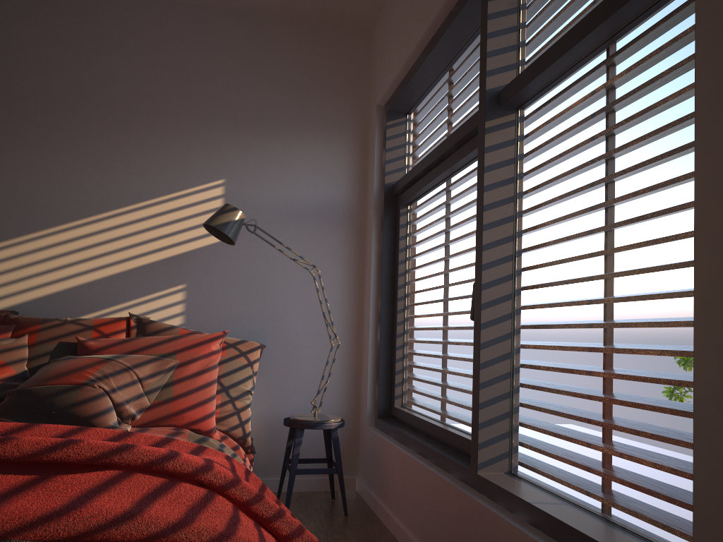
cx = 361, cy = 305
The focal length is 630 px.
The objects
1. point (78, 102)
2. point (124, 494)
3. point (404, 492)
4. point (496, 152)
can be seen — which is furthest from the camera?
point (78, 102)

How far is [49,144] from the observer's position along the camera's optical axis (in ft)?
11.7

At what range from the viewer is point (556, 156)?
6.59 feet

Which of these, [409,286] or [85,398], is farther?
[409,286]

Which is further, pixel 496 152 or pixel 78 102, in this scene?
pixel 78 102

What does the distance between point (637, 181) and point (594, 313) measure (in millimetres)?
379

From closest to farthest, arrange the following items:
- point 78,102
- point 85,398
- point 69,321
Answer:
point 85,398
point 69,321
point 78,102

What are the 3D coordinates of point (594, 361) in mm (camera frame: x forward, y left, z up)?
(1749, -653, -158)

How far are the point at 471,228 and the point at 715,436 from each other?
170 cm

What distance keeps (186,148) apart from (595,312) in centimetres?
277

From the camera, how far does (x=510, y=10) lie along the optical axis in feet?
7.58

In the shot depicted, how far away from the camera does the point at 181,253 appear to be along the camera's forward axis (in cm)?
369

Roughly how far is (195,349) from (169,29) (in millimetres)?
1999

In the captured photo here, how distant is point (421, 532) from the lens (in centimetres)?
263

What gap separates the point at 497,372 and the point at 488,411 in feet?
0.46

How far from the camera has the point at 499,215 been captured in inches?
89.2

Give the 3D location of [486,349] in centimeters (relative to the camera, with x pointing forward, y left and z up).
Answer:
(223, -45, -16)

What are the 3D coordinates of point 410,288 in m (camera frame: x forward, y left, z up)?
(3.53, -0.28, 0.09)

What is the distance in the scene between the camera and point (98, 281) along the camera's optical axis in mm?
3588

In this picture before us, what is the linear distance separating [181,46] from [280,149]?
2.75 feet

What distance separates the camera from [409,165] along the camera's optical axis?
365 centimetres

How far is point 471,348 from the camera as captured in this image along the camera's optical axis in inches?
103

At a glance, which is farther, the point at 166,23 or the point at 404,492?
the point at 166,23
